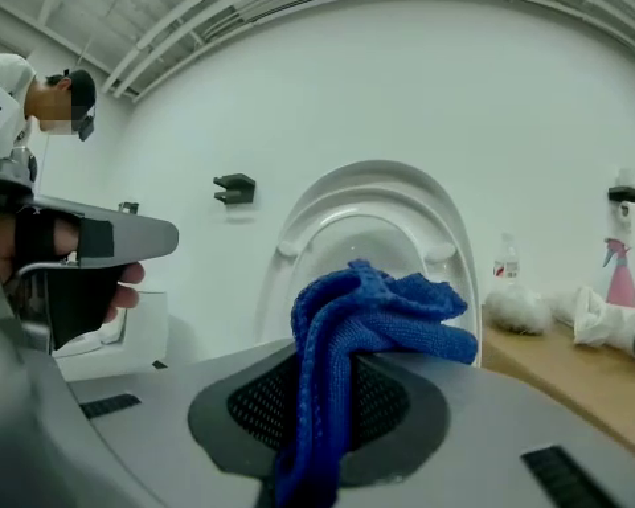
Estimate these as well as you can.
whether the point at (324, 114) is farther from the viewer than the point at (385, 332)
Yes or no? Yes
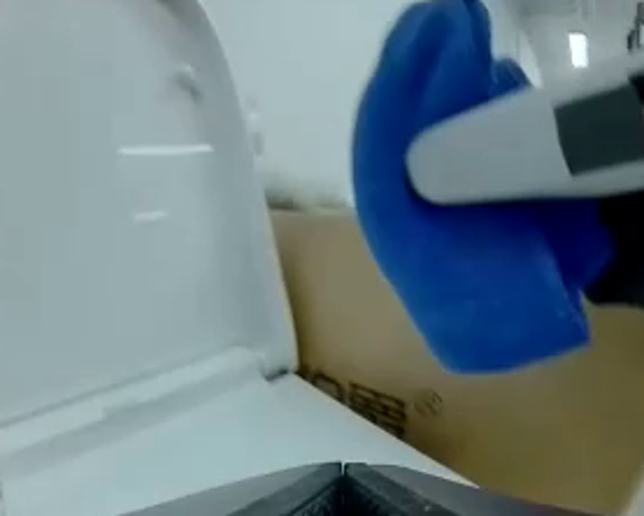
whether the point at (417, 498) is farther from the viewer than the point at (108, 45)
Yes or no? No
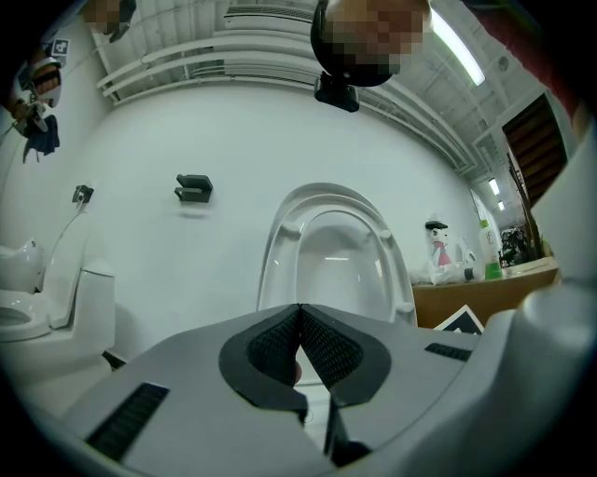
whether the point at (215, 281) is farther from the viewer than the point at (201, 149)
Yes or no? No
